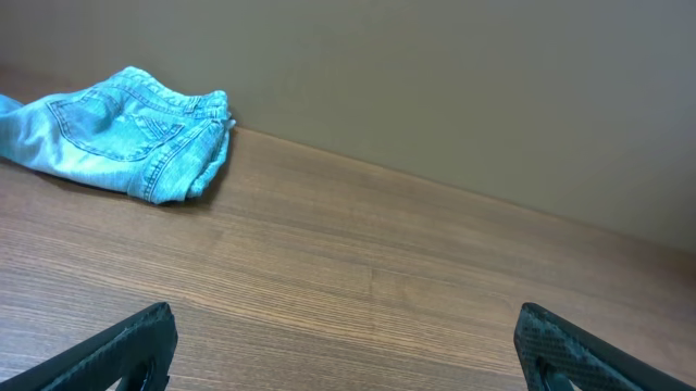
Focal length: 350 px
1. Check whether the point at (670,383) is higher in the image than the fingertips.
No.
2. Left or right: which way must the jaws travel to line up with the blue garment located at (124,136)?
For the blue garment located at (124,136), it's left.
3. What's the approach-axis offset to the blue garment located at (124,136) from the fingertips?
Roughly 13.5 in.
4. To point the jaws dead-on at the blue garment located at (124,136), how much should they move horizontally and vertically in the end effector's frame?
Move the gripper 10.8 in left and 1.9 in down.
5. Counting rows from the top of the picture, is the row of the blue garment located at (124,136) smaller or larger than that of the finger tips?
The row number is smaller for the blue garment located at (124,136).
